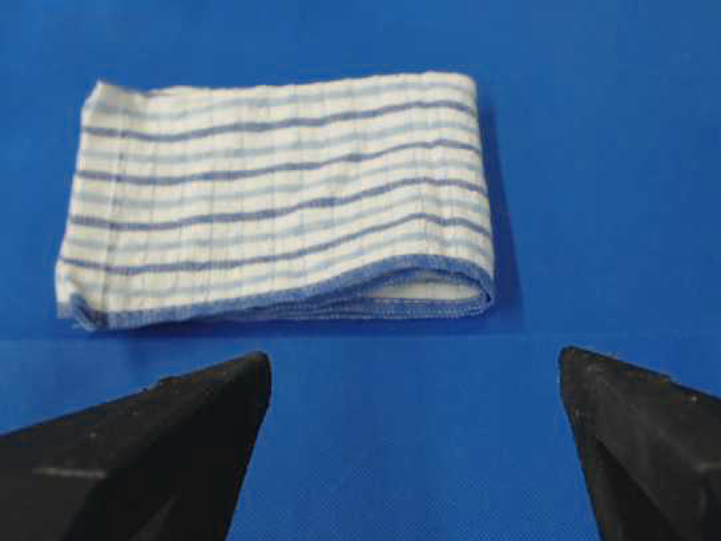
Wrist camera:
Edge to edge, the towel spans 17.6 centimeters.
The distance between the camera and the towel comes out to 37.3 centimeters.
